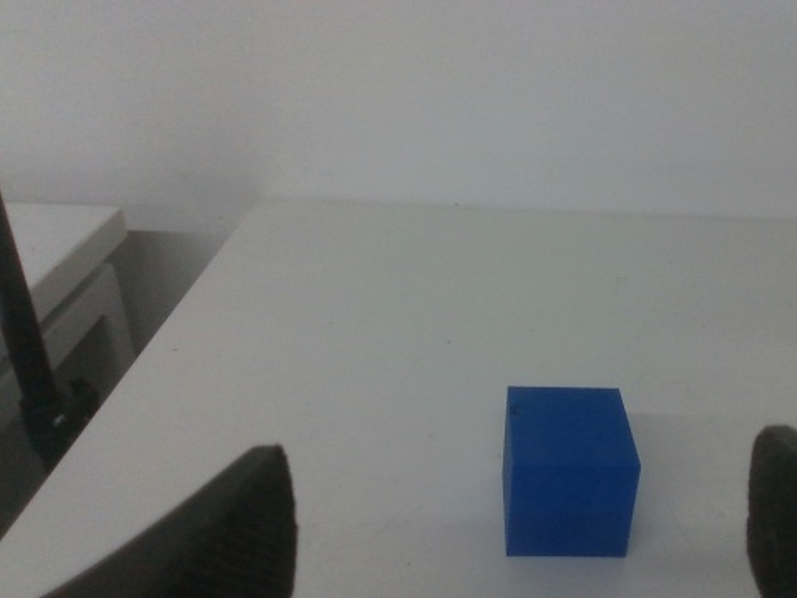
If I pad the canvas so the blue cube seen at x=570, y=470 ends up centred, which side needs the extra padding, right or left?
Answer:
right
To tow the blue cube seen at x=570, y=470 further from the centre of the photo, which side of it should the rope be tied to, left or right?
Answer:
right
